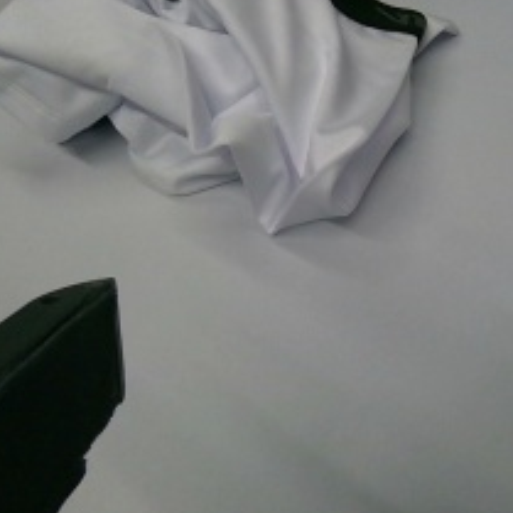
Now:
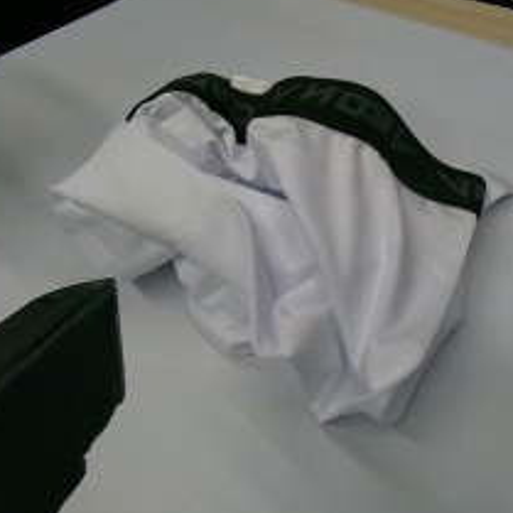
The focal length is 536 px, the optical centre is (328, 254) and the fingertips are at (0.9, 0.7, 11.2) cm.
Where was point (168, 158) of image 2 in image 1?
out of view
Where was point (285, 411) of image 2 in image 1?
[235, 232]
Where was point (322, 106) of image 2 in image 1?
out of view
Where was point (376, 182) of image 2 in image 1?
[310, 2]
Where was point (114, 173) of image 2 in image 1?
[35, 13]
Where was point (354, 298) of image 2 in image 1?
[295, 105]
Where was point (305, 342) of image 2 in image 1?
[245, 137]
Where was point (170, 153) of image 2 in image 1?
out of view
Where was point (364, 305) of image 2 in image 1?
[305, 108]
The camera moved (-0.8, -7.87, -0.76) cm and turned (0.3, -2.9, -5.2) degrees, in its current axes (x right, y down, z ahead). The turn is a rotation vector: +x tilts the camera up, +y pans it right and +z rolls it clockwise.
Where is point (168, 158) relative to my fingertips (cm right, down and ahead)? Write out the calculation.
Same point in image 1: out of view, so can't triangulate
Depth ~ 25.3 cm
Right of the camera = (x - centre x) * depth / focal length = (168 - 328) * 25.3 / 536 = -7.6 cm
Down from the camera = (y - centre y) * depth / focal length = (158 - 254) * 25.3 / 536 = -4.5 cm
Offset = (right, down, depth) - fingertips = (-7.6, -4.5, 25.3) - (0.9, 0.7, 11.2) = (-8.5, -5.2, 14.1) cm
Between the fingers? no
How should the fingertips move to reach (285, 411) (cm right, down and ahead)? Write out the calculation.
Same point in image 1: (235, 232)
Lens distortion: small
With the camera's turn undone = (235, 232) rotated by (-0.3, 2.9, 5.2) degrees = (265, 228)
Parallax in y = 228 - 411 = -183 px
Pixels from centre = 228 - 254 = -26 px
Depth = (focal length * move down - pixels from centre * move ahead) / parallax = (536 * (-7.87) - (-26) * (-0.76)) / (-183) = (-4218.32 - 19.76) / (-183) = -4238.08 / (-183) = 23.2 cm
Right of the camera = (x - centre x) * depth / focal length = (285 - 328) * 23.2 / 536 = -1.9 cm
Down from the camera = (y - centre y) * depth / focal length = (411 - 254) * 23.2 / 536 = 6.8 cm
Offset = (right, down, depth) - fingertips = (-1.9, 6.8, 23.2) - (0.9, 0.7, 11.2) = (-2.8, 6.1, 12.0) cm
Between the fingers? no
